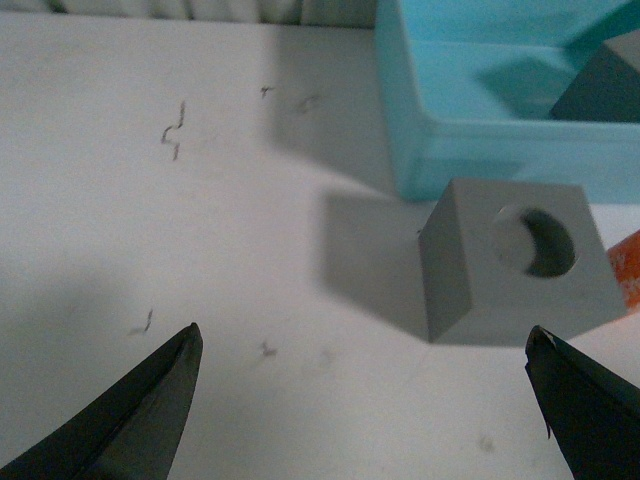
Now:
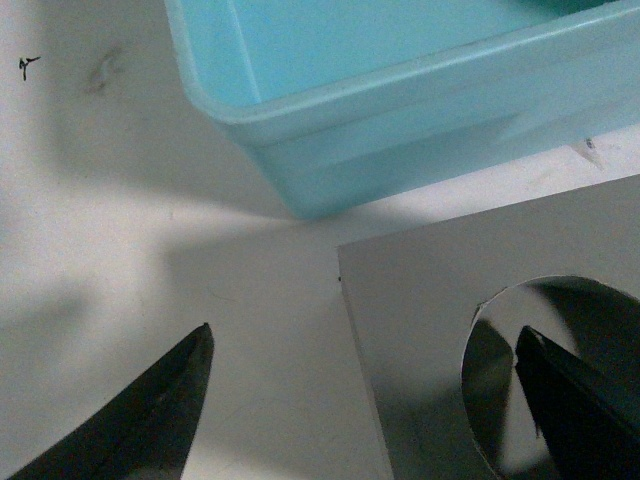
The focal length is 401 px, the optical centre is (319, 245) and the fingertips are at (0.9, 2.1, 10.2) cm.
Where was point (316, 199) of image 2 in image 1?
[423, 182]
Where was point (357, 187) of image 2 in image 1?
[444, 182]
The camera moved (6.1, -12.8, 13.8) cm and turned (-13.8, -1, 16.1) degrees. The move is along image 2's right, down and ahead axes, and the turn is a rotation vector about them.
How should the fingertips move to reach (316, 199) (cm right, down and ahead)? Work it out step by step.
Match in image 1: (423, 182)
Lens distortion: small
Corrected for the turn = (423, 182) rotated by (13.8, 1, -16.1) degrees = (401, 47)
Shift in y = 47 - 199 = -152 px
Pixels from centre = 47 - 245 = -198 px
Depth = (focal length * move down - pixels from centre * move ahead) / shift = (401 * (-12.8) - (-198) * 13.8) / (-152) = (-5132.8 - (-2732.4)) / (-152) = -2400.4 / (-152) = 15.8 cm
Right of the camera = (x - centre x) * depth / focal length = (316 - 319) * 15.8 / 401 = -0.1 cm
Down from the camera = (y - centre y) * depth / focal length = (199 - 245) * 15.8 / 401 = -1.8 cm
Offset = (right, down, depth) - fingertips = (-0.1, -1.8, 15.8) - (0.9, 2.1, 10.2) = (-1.0, -3.9, 5.6) cm
Between the fingers? no
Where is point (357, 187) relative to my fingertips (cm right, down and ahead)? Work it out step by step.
Match in image 1: (444, 182)
Lens distortion: small
Corrected for the turn = (444, 182) rotated by (13.8, 1, -16.1) degrees = (424, 40)
Shift in y = 40 - 187 = -147 px
Pixels from centre = 40 - 245 = -205 px
Depth = (focal length * move down - pixels from centre * move ahead) / shift = (401 * (-12.8) - (-205) * 13.8) / (-147) = (-5132.8 - (-2829)) / (-147) = -2303.8 / (-147) = 15.7 cm
Right of the camera = (x - centre x) * depth / focal length = (357 - 319) * 15.7 / 401 = 1.5 cm
Down from the camera = (y - centre y) * depth / focal length = (187 - 245) * 15.7 / 401 = -2.3 cm
Offset = (right, down, depth) - fingertips = (1.5, -2.3, 15.7) - (0.9, 2.1, 10.2) = (0.6, -4.4, 5.5) cm
Between the fingers? no
